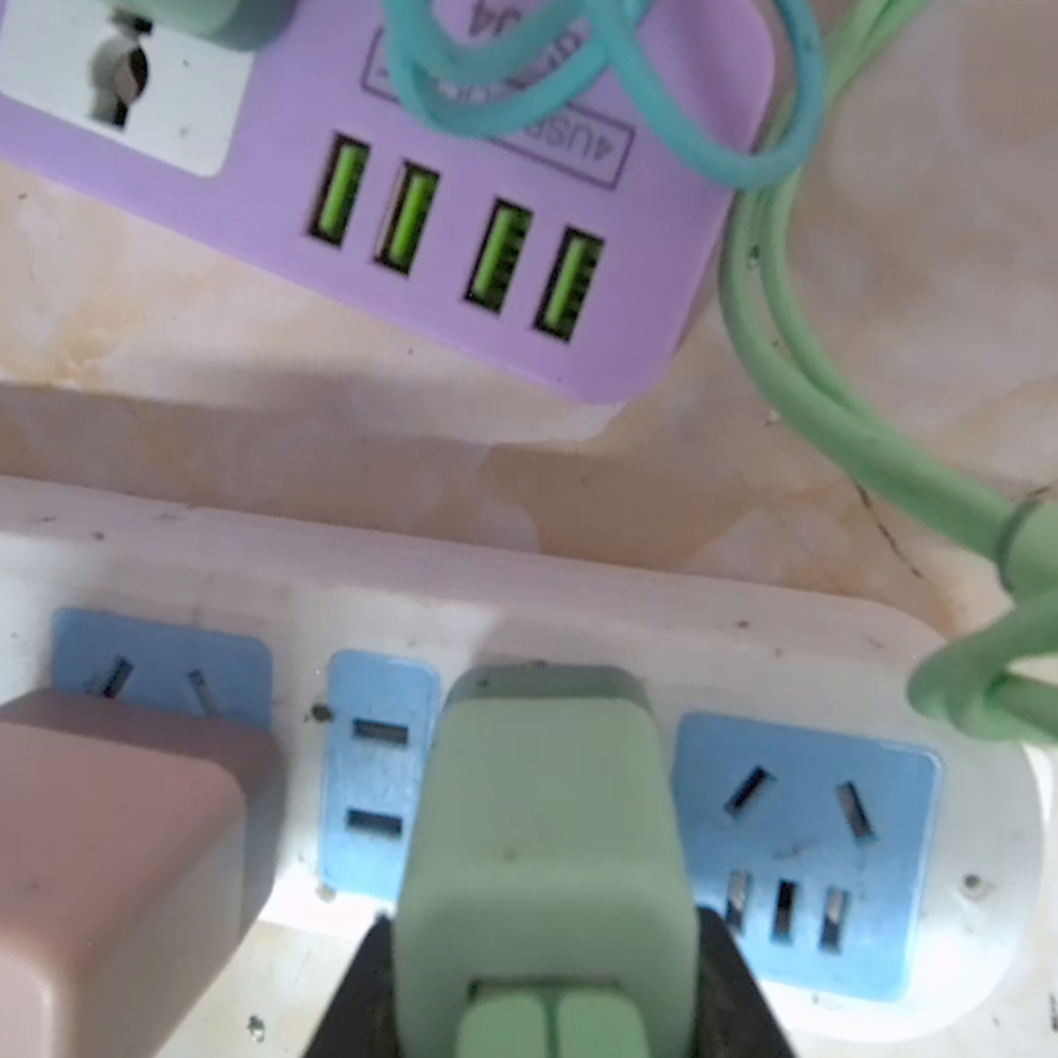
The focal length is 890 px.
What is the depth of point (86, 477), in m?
0.156
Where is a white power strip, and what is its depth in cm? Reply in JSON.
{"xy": [135, 552], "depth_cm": 12.6}
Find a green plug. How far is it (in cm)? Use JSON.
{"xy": [548, 865], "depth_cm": 7.4}
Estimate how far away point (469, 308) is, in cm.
11.1
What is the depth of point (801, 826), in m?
0.115
